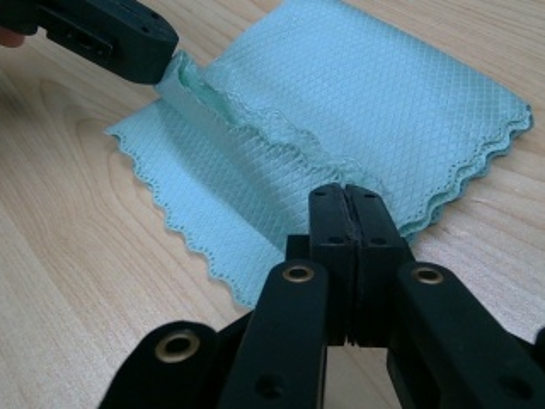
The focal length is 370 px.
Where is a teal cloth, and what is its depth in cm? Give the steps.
Location: (331, 101)
Edge pixels: (168, 223), (443, 53)
Size in pixels = √((443 − 168)² + (223 − 53)²) = 323 px
Physical size ≈ 12.3 cm
Depth = focal length × physical size / size in pixels = 370 × 12.3 / 323 = 14.1 cm
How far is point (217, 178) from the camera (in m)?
0.137
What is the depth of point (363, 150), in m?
0.122
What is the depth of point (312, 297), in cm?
6.4
